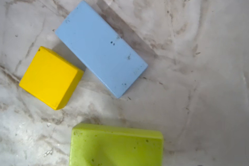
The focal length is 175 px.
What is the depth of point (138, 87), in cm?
12.9
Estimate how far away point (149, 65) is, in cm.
12.9
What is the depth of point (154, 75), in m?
0.128
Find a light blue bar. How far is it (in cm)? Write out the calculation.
Pixel: (100, 47)
Edges: (67, 15), (133, 82)
Size in pixels = sqrt((133 - 67)**2 + (82 - 15)**2) = 94 px
Physical size ~ 6.1 cm
Depth = focal length * physical size / size in pixels = 175 * 6.1 / 94 = 11.4 cm
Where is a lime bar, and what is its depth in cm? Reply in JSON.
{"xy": [115, 154], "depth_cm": 11.4}
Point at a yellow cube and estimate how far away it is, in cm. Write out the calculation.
Pixel: (50, 77)
Edges: (37, 98), (64, 59)
Size in pixels = sqrt((64 - 37)**2 + (98 - 59)**2) = 47 px
Physical size ~ 3.0 cm
Depth = focal length * physical size / size in pixels = 175 * 3.0 / 47 = 11.2 cm
